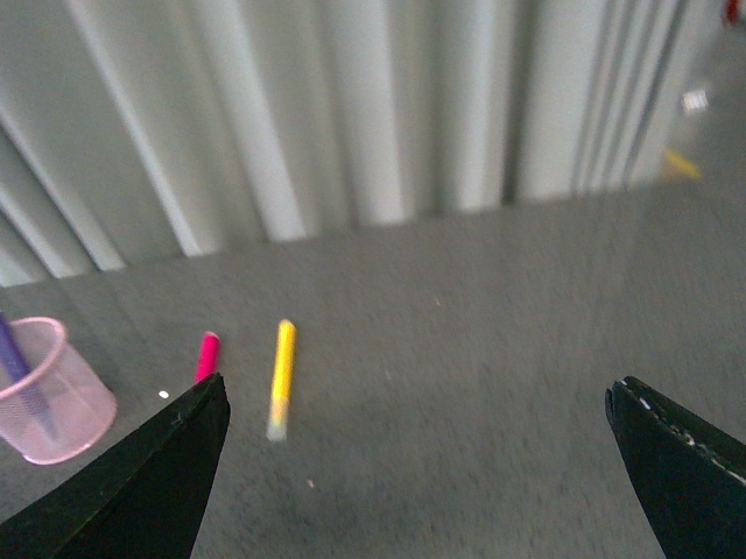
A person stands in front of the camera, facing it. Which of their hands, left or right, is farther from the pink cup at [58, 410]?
Left.
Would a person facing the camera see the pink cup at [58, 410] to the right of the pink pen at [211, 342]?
Yes.
